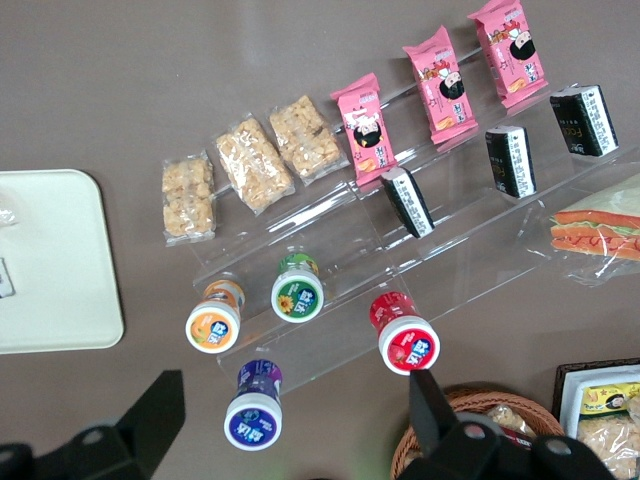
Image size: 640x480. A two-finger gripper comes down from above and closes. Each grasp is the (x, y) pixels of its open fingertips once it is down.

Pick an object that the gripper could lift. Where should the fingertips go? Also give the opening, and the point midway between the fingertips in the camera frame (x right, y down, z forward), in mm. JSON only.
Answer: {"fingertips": [[405, 112], [467, 77]], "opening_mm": 89, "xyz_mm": [142, -184, 486]}

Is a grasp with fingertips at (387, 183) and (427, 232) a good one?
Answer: No

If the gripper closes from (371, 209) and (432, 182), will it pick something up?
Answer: Yes

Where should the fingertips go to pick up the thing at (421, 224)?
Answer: [[384, 211], [424, 191]]

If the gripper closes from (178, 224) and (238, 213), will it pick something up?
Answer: No

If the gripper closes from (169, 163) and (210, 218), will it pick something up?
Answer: No

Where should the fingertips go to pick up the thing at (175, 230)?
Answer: [[160, 203], [222, 194]]

